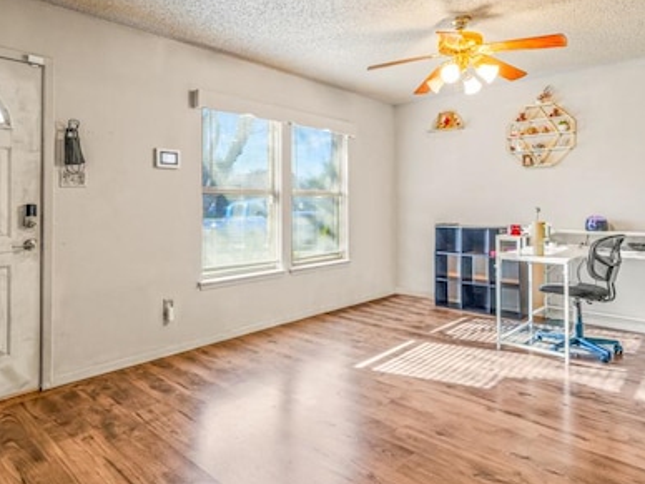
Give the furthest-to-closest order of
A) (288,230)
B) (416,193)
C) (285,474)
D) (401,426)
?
(416,193) > (288,230) > (401,426) > (285,474)

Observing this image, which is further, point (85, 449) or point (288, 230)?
point (288, 230)

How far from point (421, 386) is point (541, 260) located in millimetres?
1432

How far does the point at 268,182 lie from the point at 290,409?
2.44m

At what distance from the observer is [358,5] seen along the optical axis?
10.0ft

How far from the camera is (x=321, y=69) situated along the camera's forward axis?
4.55 meters

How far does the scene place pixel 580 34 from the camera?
3709 mm

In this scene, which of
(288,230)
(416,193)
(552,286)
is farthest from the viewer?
(416,193)

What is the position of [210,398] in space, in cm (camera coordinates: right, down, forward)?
(-72, 99, 303)

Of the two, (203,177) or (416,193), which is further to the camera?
(416,193)

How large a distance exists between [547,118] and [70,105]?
14.9 feet

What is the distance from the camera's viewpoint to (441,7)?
3.08m

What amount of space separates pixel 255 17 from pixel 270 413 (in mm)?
2667

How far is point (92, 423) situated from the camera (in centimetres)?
268

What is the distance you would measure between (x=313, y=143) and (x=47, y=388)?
339cm

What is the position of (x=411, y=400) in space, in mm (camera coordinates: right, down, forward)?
(552, 983, 3050)

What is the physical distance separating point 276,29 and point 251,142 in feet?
4.09

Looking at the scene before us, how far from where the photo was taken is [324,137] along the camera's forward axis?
5.32 metres

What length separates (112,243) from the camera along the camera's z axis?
11.2ft

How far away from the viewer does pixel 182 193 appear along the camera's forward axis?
3839 millimetres

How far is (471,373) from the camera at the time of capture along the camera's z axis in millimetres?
3519

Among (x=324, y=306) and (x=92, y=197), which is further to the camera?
(x=324, y=306)

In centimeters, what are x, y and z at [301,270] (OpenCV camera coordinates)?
(-23, 29, 497)
